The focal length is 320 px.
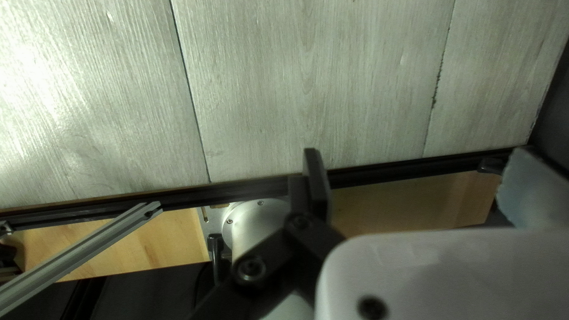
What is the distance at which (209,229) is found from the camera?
0.48m

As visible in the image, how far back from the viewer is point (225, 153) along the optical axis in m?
0.42

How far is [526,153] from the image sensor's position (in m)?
0.14

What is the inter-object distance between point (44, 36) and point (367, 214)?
0.47 metres

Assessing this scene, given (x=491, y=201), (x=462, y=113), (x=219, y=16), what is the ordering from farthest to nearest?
(x=491, y=201) → (x=462, y=113) → (x=219, y=16)

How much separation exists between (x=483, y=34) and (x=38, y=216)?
606 mm

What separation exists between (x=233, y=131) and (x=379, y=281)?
348 millimetres

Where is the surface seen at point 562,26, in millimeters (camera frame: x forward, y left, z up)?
(383, -339, 159)

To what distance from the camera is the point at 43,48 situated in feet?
1.07

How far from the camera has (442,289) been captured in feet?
0.23

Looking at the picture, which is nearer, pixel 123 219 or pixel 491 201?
pixel 123 219

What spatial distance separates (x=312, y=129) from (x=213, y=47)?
6.25 inches

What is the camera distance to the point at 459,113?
0.43 metres

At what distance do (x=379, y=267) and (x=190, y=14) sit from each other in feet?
1.08

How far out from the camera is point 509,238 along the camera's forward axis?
0.266ft

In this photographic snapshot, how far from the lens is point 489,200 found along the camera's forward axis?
0.53 m

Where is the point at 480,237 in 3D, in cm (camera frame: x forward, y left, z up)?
(8.1, -5.1, -2.0)

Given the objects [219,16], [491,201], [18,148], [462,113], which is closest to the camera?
[219,16]

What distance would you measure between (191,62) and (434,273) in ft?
1.11

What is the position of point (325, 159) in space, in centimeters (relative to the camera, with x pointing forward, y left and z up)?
(44.5, -6.3, -0.1)

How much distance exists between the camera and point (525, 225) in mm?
133

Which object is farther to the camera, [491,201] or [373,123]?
[491,201]
